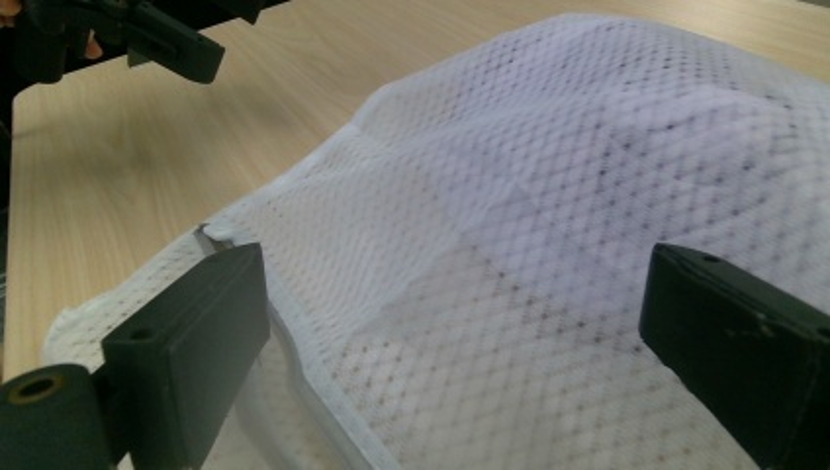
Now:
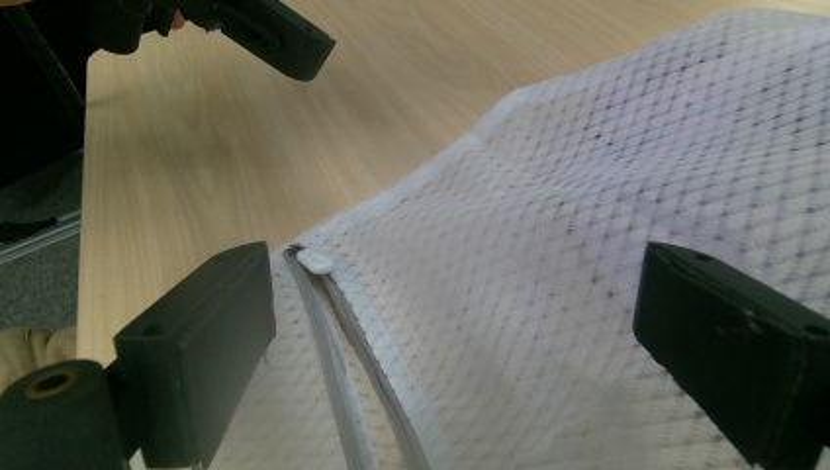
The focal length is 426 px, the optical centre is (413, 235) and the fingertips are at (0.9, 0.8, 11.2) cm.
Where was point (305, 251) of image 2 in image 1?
[210, 226]
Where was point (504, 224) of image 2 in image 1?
[374, 188]
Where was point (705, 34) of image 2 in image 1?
[527, 31]
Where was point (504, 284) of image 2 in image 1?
[376, 237]
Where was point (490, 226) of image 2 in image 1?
[363, 190]
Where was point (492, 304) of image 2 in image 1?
[367, 253]
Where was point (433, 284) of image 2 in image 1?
[320, 243]
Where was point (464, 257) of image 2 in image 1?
[343, 217]
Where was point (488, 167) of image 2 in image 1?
[362, 146]
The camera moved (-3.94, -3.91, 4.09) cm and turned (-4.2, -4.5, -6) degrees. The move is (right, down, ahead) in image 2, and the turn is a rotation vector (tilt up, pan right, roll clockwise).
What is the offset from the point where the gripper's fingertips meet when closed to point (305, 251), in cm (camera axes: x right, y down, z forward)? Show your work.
Same point in image 1: (210, 226)
Lens distortion: small
Corrected for the turn = (210, 226) rotated by (4.2, 4.5, 6) degrees = (252, 177)
Disparity in y = 177 - 251 = -74 px
Pixels from centre = 177 - 235 = -58 px
Depth = (focal length · move down - pixels from centre · move ahead) / disparity = (426 · (-3.91) - (-58) · 4.09) / (-74) = (-1665.66 - (-237.22)) / (-74) = -1428.44 / (-74) = 19.3 cm
Right of the camera = (x - centre x) · depth / focal length = (305 - 413) · 19.3 / 426 = -4.9 cm
Down from the camera = (y - centre y) · depth / focal length = (251 - 235) · 19.3 / 426 = 0.7 cm
From the fingertips = (right, down, depth) - fingertips = (-4.9, 0.7, 19.3) - (0.9, 0.8, 11.2) = (-5.8, -0.1, 8.1) cm
Would closing now pinch that exact spot? no
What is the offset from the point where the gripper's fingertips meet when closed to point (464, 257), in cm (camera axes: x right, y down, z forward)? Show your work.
Same point in image 1: (343, 217)
Lens distortion: small
Corrected for the turn = (343, 217) rotated by (4.2, 4.5, 6) degrees = (380, 180)
Disparity in x = 380 - 464 = -84 px
Pixels from centre = 380 - 413 = -33 px
Depth = (focal length · move right - pixels from centre · move ahead) / disparity = (426 · (-3.94) - (-33) · 4.09) / (-84) = (-1678.44 - (-134.97)) / (-84) = -1543.47 / (-84) = 18.4 cm
Right of the camera = (x - centre x) · depth / focal length = (464 - 413) · 18.4 / 426 = 2.2 cm
Down from the camera = (y - centre y) · depth / focal length = (257 - 235) · 18.4 / 426 = 1.0 cm
From the fingertips = (right, down, depth) - fingertips = (2.2, 1.0, 18.4) - (0.9, 0.8, 11.2) = (1.3, 0.2, 7.2) cm
Would closing now pinch that exact spot? no
